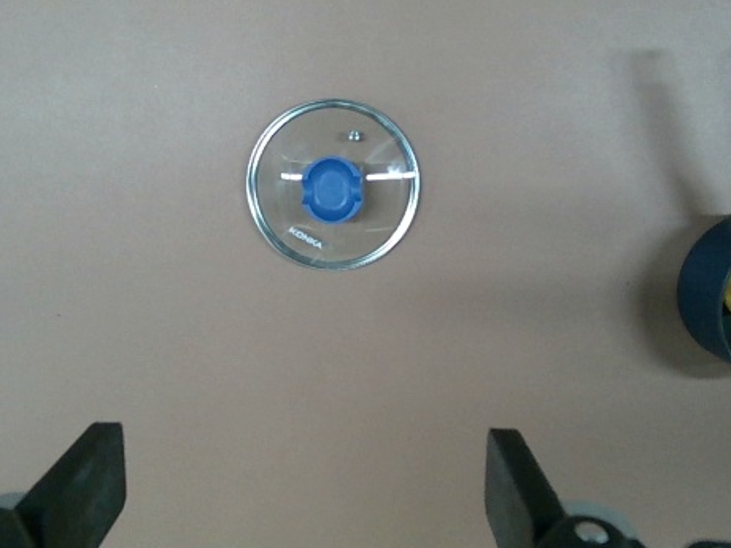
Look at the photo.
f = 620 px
The lid @ (334, 183) measures 17.3cm across.
